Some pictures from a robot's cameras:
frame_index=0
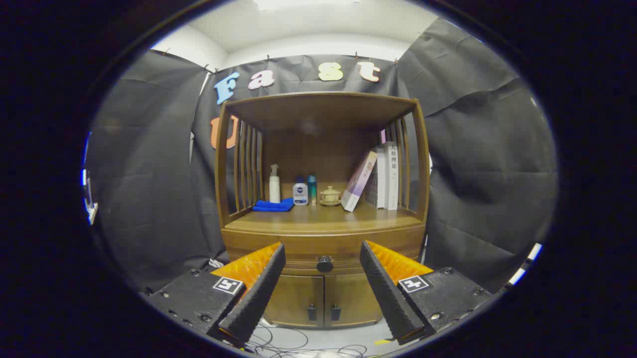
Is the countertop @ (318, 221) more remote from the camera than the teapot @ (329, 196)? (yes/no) no
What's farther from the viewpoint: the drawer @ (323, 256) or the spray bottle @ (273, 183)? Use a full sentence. Comparing the spray bottle @ (273, 183) and the drawer @ (323, 256), the more distant object is the spray bottle.
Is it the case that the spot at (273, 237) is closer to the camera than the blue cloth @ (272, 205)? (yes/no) yes
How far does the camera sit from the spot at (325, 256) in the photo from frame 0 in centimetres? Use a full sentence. The spot at (325, 256) in the photo from frame 0 lies at roughly 33.9 centimetres from the camera.
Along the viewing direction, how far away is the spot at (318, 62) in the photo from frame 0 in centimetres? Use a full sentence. From the lens, the spot at (318, 62) in the photo from frame 0 is about 104.3 centimetres away.
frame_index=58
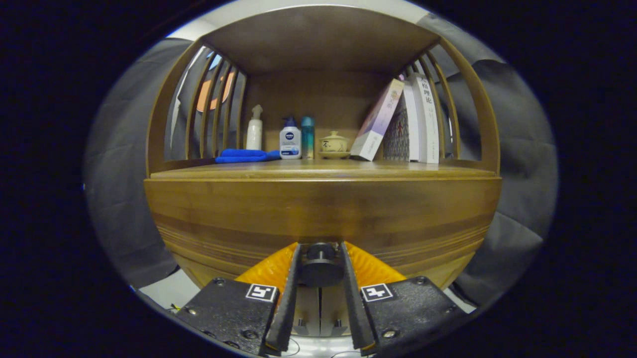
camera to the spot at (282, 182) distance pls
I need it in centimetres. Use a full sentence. Along the camera's viewing axis, the spot at (282, 182) is 12.8 centimetres out.
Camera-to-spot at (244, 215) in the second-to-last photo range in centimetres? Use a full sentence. The distance from the camera to the spot at (244, 215) in the second-to-last photo is 47.0 centimetres.
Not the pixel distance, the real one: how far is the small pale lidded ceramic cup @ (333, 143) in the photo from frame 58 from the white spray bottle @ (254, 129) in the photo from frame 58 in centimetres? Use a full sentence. The white spray bottle @ (254, 129) in the photo from frame 58 lies at a distance from the small pale lidded ceramic cup @ (333, 143) in the photo from frame 58 of about 23.1 centimetres.
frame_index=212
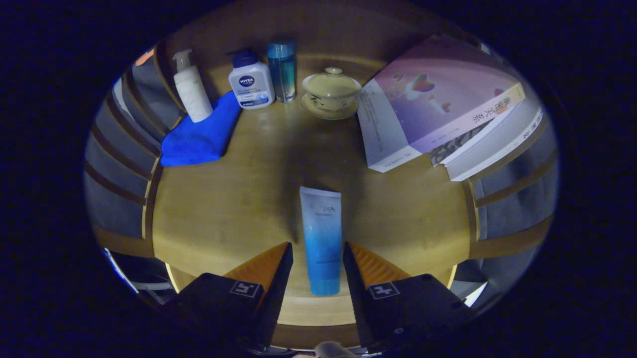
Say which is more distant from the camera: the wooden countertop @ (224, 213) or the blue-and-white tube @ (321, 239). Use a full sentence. For the wooden countertop @ (224, 213) versus the blue-and-white tube @ (321, 239), the deeper object is the wooden countertop.
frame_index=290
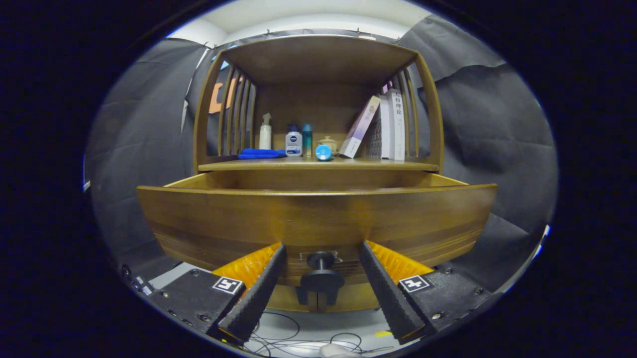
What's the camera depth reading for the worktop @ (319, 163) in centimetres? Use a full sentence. The depth of the worktop @ (319, 163) is 27.9 centimetres.
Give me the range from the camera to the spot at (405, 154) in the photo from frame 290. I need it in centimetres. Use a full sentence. Relative to the camera, the spot at (405, 154) in the photo from frame 290 sits at a depth of 43.4 centimetres.
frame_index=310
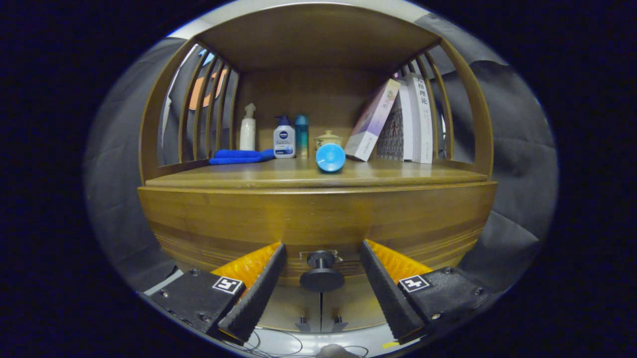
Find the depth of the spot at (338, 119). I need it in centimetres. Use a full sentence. In camera coordinates, the spot at (338, 119) has a depth of 45.1 centimetres.
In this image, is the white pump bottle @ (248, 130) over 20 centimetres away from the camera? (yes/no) yes
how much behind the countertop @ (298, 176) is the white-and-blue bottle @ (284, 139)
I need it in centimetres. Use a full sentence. The camera's distance to the white-and-blue bottle @ (284, 139) is greater than its distance to the countertop @ (298, 176) by 26.7 centimetres.
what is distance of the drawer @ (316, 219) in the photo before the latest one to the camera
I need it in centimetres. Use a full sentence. In camera coordinates, the drawer @ (316, 219) in the photo before the latest one has a depth of 13.5 centimetres.
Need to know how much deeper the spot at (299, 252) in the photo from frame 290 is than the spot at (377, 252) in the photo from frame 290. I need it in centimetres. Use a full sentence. Behind the spot at (377, 252) in the photo from frame 290, at a greater camera distance, sits the spot at (299, 252) in the photo from frame 290, by 2.2 centimetres.
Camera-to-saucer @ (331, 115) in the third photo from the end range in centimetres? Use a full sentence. From the lens, the saucer @ (331, 115) in the third photo from the end is about 20.8 centimetres away.
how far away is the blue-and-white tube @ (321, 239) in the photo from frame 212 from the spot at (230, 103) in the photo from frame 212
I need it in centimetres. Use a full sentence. The vector from the spot at (230, 103) in the photo from frame 212 to the blue-and-white tube @ (321, 239) in the photo from frame 212 has a length of 26.8 centimetres.
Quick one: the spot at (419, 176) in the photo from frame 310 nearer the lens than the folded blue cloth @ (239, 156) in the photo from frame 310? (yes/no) yes
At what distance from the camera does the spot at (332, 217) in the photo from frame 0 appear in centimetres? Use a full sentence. Seen from the camera, the spot at (332, 217) in the photo from frame 0 lies at a depth of 47.2 centimetres.
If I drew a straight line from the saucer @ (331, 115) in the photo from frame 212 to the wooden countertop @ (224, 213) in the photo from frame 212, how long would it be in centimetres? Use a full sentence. As the crow flies, the saucer @ (331, 115) in the photo from frame 212 to the wooden countertop @ (224, 213) in the photo from frame 212 is 20.5 centimetres.
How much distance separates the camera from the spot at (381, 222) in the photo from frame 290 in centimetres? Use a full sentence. The scene depth at the spot at (381, 222) in the photo from frame 290 is 14.0 centimetres.
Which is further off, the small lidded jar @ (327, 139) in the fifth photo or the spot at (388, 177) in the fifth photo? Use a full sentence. Comparing the small lidded jar @ (327, 139) in the fifth photo with the spot at (388, 177) in the fifth photo, the object at greater depth is the small lidded jar @ (327, 139) in the fifth photo.
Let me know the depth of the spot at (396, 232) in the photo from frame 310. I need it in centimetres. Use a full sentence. The distance from the camera to the spot at (396, 232) in the photo from frame 310 is 14.5 centimetres.
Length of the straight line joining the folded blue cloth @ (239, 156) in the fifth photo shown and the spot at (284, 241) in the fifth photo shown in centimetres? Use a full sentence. The distance separating the folded blue cloth @ (239, 156) in the fifth photo shown and the spot at (284, 241) in the fifth photo shown is roughly 26.8 centimetres.
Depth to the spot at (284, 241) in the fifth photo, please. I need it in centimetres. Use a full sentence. The camera sees the spot at (284, 241) in the fifth photo at a depth of 13.9 centimetres.
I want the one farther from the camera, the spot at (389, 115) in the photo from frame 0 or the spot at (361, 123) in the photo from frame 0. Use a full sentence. Given the spot at (389, 115) in the photo from frame 0 and the spot at (361, 123) in the photo from frame 0, the farther one from the lens is the spot at (361, 123) in the photo from frame 0.
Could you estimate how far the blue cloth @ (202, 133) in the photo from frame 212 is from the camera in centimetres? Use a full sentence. Along the camera's viewing axis, the blue cloth @ (202, 133) in the photo from frame 212 is 17.8 centimetres out.
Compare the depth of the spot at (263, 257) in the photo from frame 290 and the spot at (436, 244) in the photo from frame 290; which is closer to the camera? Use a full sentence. For the spot at (263, 257) in the photo from frame 290 versus the spot at (436, 244) in the photo from frame 290, closer to the camera is the spot at (263, 257) in the photo from frame 290.
